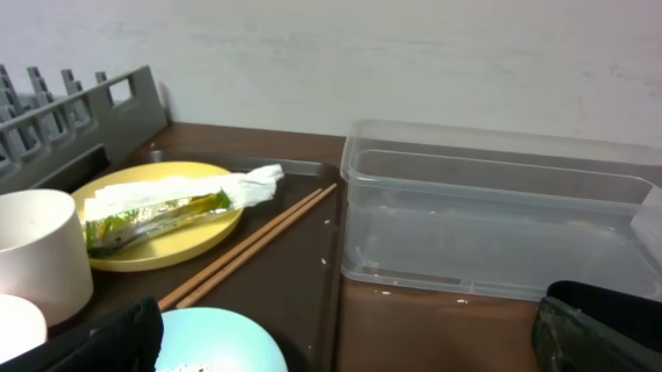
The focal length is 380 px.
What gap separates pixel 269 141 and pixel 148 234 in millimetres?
269

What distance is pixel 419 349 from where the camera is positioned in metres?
0.277

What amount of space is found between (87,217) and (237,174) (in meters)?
0.149

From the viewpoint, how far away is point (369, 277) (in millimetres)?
333

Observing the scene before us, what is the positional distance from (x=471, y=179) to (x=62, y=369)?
409 mm

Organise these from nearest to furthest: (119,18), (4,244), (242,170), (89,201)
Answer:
(4,244)
(89,201)
(242,170)
(119,18)

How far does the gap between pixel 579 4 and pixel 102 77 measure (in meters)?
0.673

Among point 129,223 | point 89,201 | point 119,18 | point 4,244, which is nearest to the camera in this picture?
point 4,244

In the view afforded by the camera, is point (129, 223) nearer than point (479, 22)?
Yes

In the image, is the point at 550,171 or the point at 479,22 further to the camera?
the point at 479,22

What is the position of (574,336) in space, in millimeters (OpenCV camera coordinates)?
(51, 32, 77)

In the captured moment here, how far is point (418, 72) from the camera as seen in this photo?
0.557 meters

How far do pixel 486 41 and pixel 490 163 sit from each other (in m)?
0.212

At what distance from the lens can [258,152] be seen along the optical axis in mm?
559

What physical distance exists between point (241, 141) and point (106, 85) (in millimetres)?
189

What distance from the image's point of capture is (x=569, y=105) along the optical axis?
545 mm

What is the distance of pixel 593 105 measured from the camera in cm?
53.9

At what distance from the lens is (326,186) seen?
47.4cm

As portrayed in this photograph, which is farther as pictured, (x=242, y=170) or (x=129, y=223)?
(x=242, y=170)

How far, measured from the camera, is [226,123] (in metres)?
0.644

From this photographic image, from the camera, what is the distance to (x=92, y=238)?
0.351m

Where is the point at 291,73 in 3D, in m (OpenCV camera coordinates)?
(-0.060, -0.173, 0.586)

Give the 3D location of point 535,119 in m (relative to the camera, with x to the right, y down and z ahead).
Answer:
(0.311, -0.102, 0.563)
